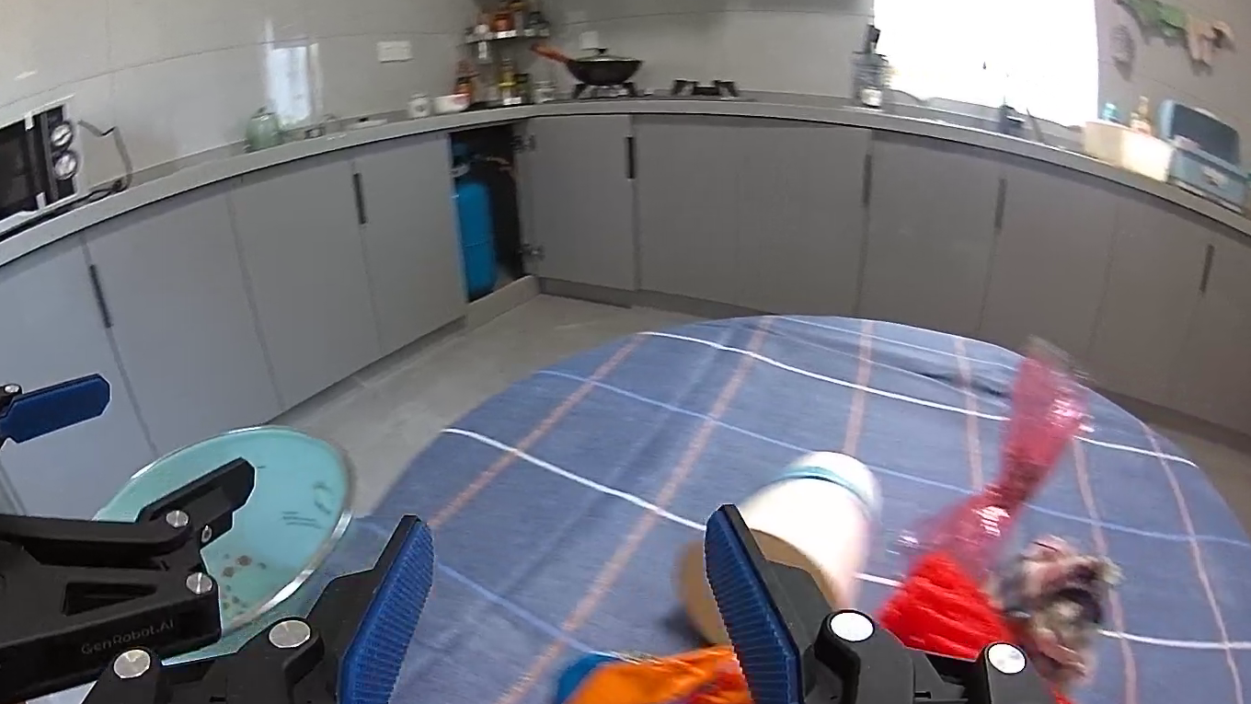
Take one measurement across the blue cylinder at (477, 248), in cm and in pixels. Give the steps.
True size ≈ 52.1 cm
Endpoints: (467, 164), (483, 296)
Size in pixels = √((483 - 467)² + (296 - 164)²) = 133 px
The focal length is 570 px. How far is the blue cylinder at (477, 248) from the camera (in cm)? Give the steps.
Depth = focal length · true size / size in pixels = 570 · 52.1 / 133 = 223.3 cm
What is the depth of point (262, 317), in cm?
132.0
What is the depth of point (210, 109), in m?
1.466
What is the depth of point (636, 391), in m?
0.389
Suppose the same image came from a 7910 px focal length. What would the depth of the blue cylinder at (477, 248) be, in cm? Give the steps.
Depth = focal length · true size / size in pixels = 7910 · 52.1 / 133 = 3098.6 cm
